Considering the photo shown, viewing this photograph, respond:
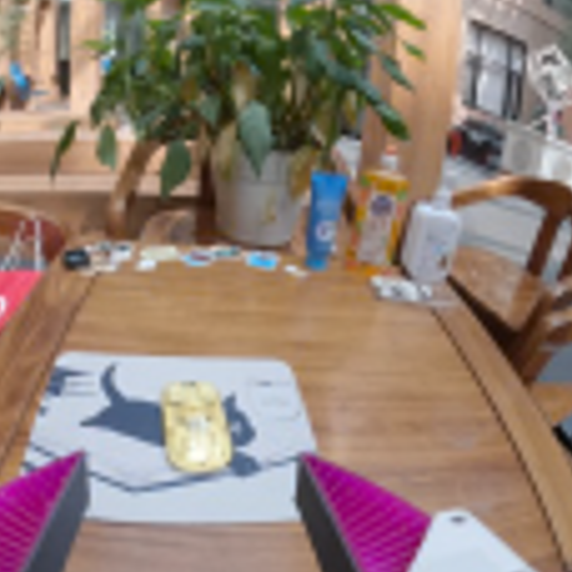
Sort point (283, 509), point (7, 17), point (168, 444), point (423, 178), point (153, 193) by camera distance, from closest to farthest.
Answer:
point (283, 509) < point (168, 444) < point (153, 193) < point (423, 178) < point (7, 17)

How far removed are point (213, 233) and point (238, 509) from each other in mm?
1020

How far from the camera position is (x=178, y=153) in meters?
0.961

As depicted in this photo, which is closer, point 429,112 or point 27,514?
point 27,514

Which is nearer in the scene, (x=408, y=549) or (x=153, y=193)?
(x=408, y=549)

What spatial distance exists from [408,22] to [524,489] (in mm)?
1105

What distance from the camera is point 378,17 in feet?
3.139

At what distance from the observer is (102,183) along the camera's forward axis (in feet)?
5.688

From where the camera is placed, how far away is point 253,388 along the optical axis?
44.9 cm

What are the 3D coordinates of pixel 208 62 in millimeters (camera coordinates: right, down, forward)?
(-162, -536, 944)

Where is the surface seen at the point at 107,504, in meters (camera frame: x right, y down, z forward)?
(-0.131, 0.170, 0.290)

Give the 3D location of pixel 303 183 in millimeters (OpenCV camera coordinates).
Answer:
(52, -265, 1121)

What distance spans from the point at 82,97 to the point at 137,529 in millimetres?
5343

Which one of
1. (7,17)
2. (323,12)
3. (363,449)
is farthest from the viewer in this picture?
(7,17)

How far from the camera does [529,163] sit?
16.598 ft

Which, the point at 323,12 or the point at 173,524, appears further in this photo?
the point at 323,12

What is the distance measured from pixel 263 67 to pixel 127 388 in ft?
3.100

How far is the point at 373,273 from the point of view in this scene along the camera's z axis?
0.738 m

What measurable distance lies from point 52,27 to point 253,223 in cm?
649.9

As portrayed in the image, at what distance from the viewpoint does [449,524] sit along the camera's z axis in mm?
101

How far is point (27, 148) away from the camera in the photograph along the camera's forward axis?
1.882m

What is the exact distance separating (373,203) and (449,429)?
1.244ft

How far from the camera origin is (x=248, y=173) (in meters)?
1.061
